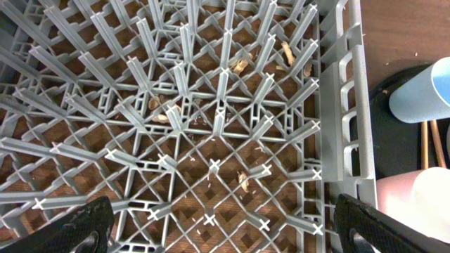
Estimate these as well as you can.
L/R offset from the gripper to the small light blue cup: right 10.3 in
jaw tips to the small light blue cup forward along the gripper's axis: 8.6 in
